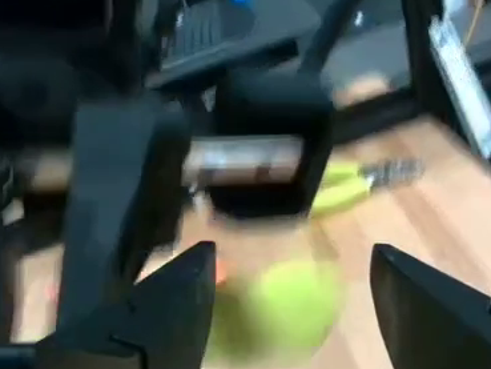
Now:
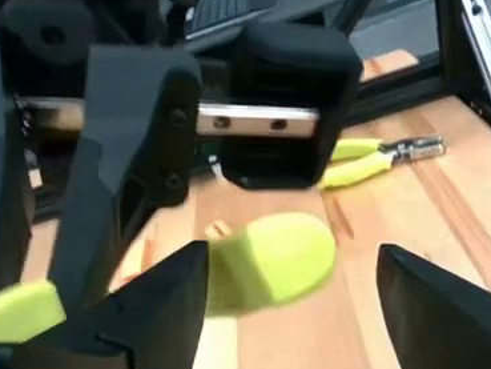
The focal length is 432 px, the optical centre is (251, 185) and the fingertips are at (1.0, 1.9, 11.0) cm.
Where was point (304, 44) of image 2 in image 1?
[283, 97]
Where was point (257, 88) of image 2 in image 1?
[239, 129]
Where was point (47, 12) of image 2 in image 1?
[28, 73]
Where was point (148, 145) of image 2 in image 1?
[139, 201]
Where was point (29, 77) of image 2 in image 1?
[10, 131]
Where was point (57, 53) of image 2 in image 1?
[39, 111]
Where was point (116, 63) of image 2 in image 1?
[103, 122]
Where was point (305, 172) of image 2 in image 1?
[290, 209]
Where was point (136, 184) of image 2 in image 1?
[129, 235]
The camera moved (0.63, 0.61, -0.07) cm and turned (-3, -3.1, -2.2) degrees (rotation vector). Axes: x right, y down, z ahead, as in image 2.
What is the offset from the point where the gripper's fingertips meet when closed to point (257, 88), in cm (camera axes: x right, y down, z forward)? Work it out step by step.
Same point in image 1: (239, 129)
Lens distortion: small
Without the rotation = (239, 129) rotated by (3, 3.1, 2.2) degrees = (265, 106)
Parallax in y = 106 - 88 = 18 px
Pixels from centre = 106 - 185 = -79 px
Depth = (focal length * move down - pixels from centre * move ahead) / parallax = (432 * 0.61 - (-79) * (-0.07)) / 18 = (263.52 - 5.53) / 18 = 257.99 / 18 = 14.3 cm
Right of the camera = (x - centre x) * depth / focal length = (257 - 251) * 14.3 / 432 = 0.2 cm
Down from the camera = (y - centre y) * depth / focal length = (88 - 185) * 14.3 / 432 = -3.2 cm
From the fingertips = (right, down, depth) - fingertips = (0.2, -3.2, 14.3) - (1.0, 1.9, 11.0) = (-0.8, -5.1, 3.3) cm
Is that point where the fingertips would close? no
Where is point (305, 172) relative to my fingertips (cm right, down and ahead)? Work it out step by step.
Same point in image 1: (290, 209)
Lens distortion: small
Without the rotation = (290, 209) rotated by (3, 3.1, 2.2) degrees = (313, 188)
Parallax in y = 188 - 172 = 16 px
Pixels from centre = 188 - 185 = 3 px
Depth = (focal length * move down - pixels from centre * move ahead) / parallax = (432 * 0.61 - 3 * (-0.07)) / 16 = (263.52 - (-0.21)) / 16 = 263.73 / 16 = 16.5 cm
Right of the camera = (x - centre x) * depth / focal length = (305 - 251) * 16.5 / 432 = 2.1 cm
Down from the camera = (y - centre y) * depth / focal length = (172 - 185) * 16.5 / 432 = -0.5 cm
From the fingertips = (right, down, depth) - fingertips = (2.1, -0.5, 16.5) - (1.0, 1.9, 11.0) = (1.1, -2.4, 5.5) cm
Is that point where the fingertips would close? no
